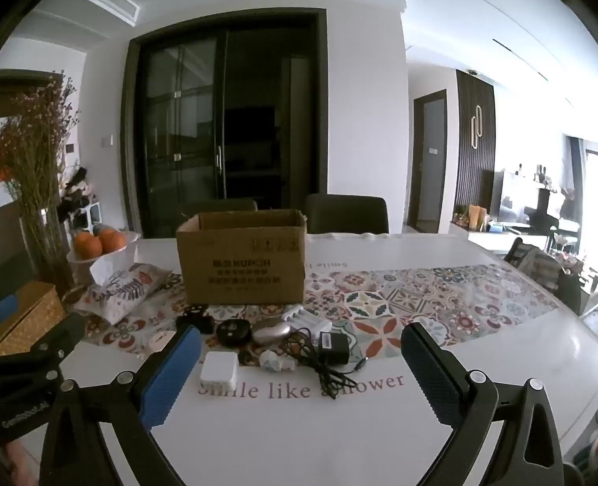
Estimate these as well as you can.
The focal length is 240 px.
Q: Which would the camera see as farther away: the point at (281, 221) or the point at (287, 52)?
A: point at (287, 52)
Q: How far is the point at (287, 52) to the point at (256, 455), in m? Just the number.
A: 2.10
Q: Range to the point at (301, 351), in m? Just the number.
A: 0.33
Q: Camera-to-point at (256, 455) range, in m? Just the number.
A: 0.18
Q: Would you say the point at (484, 236) lies more than 1.5 m from where the camera is?
A: yes
Q: Determine whether the point at (380, 94) is located at a distance greater than 2.2 m from the camera.
A: no
Q: How far from the camera would you say the point at (386, 138) is, in m? Just the number.
A: 1.51
Q: From the point at (281, 221), how far is the point at (380, 94), in m? Just the number.
A: 1.45
